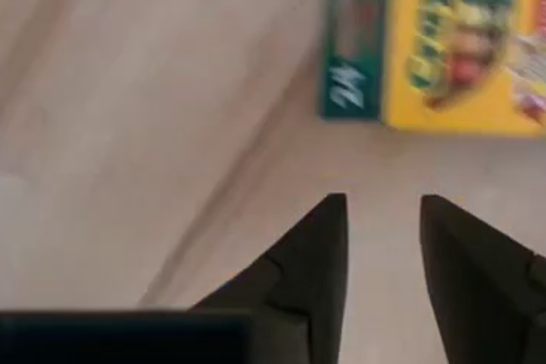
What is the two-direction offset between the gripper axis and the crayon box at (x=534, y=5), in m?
Go 0.042 metres right and 0.044 metres up.
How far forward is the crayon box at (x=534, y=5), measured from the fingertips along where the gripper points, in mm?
That'd be 38 millimetres.
